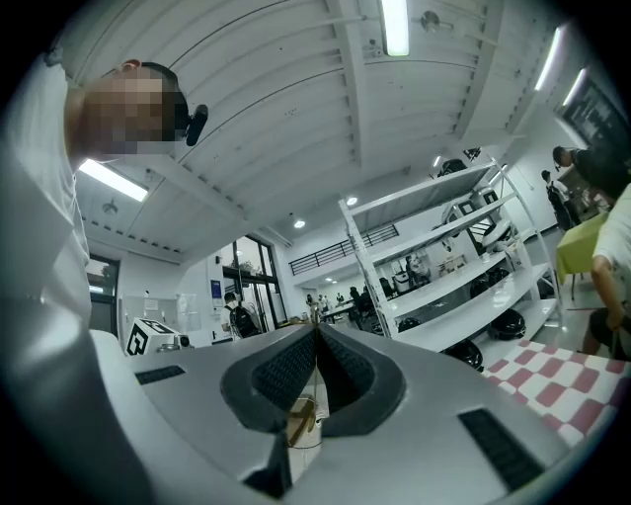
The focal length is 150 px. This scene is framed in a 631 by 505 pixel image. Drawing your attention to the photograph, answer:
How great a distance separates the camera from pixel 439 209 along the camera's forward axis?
13.099ft

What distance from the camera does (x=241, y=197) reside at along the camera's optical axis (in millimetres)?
1966

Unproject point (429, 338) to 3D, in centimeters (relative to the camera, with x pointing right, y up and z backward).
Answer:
(92.2, -70.3, -94.6)

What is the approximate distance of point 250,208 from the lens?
225.1cm

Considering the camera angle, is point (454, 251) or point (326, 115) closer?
point (326, 115)

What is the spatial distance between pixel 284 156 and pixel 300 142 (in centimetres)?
25.3

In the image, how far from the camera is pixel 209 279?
10.570ft

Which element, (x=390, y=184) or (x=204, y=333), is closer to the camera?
(x=204, y=333)

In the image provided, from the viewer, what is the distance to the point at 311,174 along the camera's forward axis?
79.11 inches

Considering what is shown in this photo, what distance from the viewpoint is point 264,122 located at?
1.15 m

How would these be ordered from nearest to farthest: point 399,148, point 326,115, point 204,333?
point 326,115 → point 399,148 → point 204,333

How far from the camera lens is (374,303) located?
150.7cm

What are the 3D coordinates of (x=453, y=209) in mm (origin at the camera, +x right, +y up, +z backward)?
(1336, 419, -1107)

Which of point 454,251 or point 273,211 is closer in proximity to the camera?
point 273,211

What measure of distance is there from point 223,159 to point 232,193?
1.781 ft

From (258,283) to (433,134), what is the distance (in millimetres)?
6417

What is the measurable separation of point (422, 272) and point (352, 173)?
4644 millimetres

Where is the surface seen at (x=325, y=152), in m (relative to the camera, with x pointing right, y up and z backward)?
(0.126, 1.290, -1.721)

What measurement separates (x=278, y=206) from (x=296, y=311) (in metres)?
5.49

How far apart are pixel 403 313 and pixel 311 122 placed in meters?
1.96

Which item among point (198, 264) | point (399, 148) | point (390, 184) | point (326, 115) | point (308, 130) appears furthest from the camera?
point (390, 184)

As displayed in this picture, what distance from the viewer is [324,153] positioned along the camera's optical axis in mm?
1730

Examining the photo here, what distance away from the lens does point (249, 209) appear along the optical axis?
7.427 feet
